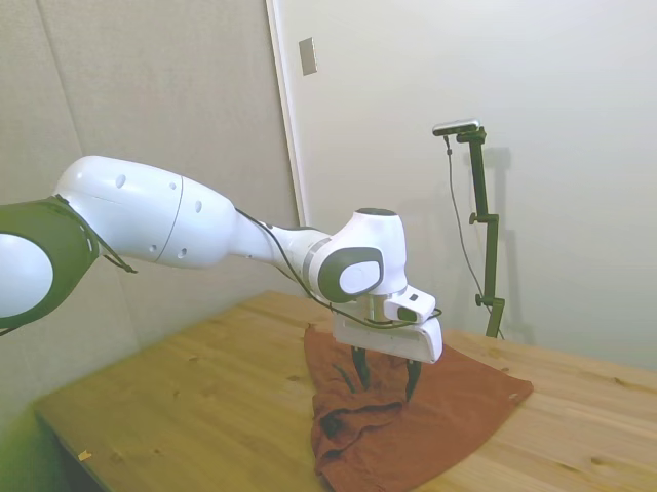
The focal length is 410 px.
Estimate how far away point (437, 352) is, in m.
0.65
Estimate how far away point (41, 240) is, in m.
0.34
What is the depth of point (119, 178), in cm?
42.1
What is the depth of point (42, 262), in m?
0.34
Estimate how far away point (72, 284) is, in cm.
37.4
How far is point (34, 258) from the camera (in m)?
0.34
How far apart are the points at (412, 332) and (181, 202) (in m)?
0.41
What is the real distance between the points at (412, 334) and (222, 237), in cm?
35.9
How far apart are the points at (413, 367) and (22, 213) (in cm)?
58.1
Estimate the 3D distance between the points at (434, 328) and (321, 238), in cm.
23.0
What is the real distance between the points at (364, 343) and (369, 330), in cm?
3.0
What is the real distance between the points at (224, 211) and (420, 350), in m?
0.39
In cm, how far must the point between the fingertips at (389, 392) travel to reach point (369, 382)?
4.2
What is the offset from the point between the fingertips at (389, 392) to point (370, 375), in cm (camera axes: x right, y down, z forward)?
-3.4, -2.4, 1.9
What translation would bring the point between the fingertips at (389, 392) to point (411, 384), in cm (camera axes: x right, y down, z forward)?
3.1, -2.9, -4.5
